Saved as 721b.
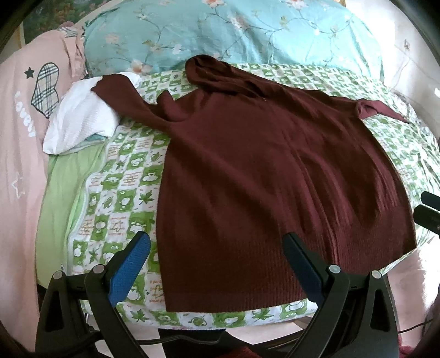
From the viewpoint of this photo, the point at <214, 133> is 323 mm away.
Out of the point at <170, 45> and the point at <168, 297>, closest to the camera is the point at <168, 297>.
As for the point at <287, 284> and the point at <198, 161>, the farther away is the point at <198, 161>.
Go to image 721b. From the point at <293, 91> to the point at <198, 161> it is 348 mm.
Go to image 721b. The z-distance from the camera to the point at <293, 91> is 388 mm.
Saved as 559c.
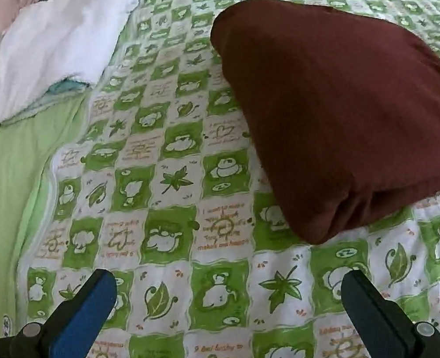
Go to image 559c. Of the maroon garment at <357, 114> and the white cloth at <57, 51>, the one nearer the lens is the maroon garment.
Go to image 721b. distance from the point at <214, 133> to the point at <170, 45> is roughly 452 mm
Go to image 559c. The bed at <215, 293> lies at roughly 164 mm from the camera.
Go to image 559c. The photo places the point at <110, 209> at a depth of 222 mm.
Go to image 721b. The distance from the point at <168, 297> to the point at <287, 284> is 140 mm.
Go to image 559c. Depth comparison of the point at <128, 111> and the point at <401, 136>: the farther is the point at <128, 111>.
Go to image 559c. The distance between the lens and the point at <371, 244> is 156 mm.
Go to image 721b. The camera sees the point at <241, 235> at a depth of 199 mm.
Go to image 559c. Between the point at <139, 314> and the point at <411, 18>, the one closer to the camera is the point at <139, 314>.
